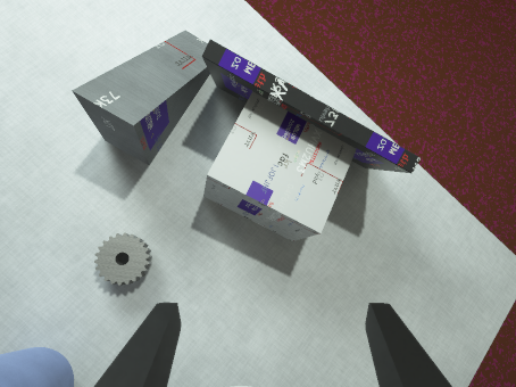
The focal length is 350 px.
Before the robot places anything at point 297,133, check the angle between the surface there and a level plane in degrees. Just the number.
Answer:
0
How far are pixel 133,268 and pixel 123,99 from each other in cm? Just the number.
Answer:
12.8
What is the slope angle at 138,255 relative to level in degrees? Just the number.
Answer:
0
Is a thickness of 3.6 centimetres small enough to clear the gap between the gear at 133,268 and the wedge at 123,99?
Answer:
yes
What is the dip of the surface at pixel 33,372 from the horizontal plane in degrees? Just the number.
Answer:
83
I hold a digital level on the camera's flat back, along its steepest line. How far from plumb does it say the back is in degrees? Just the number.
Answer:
74
